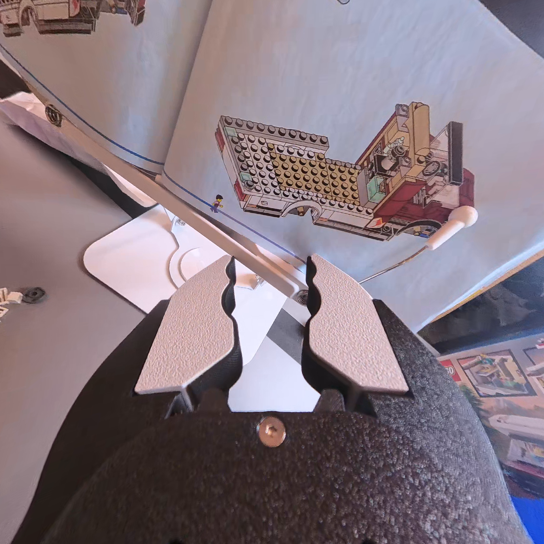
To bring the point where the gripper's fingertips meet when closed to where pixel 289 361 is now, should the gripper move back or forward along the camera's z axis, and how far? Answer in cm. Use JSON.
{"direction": "forward", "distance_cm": 14.2}

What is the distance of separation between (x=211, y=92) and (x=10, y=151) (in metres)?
0.356

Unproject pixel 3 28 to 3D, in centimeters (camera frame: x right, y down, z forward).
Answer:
(-14.7, -13.3, 12.5)

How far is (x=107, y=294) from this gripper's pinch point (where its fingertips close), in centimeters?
20.6

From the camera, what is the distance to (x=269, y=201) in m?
0.123

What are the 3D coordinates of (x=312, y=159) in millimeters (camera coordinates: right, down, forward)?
(19, -53, 109)

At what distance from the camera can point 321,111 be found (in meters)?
0.098

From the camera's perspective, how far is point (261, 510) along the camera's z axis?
0.129 ft

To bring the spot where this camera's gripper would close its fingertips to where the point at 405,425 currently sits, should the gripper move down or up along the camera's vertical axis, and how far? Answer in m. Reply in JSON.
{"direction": "down", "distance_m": 0.045}

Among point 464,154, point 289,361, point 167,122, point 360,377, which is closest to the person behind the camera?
point 360,377

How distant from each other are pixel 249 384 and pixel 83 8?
11.51 inches

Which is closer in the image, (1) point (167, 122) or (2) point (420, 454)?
(2) point (420, 454)

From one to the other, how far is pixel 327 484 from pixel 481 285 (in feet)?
0.425

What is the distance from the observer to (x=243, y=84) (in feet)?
0.321

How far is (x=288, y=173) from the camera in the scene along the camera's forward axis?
114mm

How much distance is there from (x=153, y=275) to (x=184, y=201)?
6.58 inches

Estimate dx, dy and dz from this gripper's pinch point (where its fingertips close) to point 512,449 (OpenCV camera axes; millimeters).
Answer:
(303, 232, 143)

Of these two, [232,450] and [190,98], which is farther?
[190,98]

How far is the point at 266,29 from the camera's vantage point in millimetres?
87

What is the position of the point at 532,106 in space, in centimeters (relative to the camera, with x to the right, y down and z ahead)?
(9.6, -6.1, 8.4)

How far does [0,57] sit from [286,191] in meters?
0.558

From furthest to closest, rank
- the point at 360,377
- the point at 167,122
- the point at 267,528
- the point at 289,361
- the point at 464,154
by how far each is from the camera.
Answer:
the point at 289,361 > the point at 167,122 > the point at 464,154 > the point at 360,377 > the point at 267,528

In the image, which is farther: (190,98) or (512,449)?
(512,449)

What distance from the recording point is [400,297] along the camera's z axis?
132 mm

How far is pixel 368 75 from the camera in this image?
8.9 cm

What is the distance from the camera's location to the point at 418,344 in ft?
0.243

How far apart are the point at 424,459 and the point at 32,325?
0.979 feet
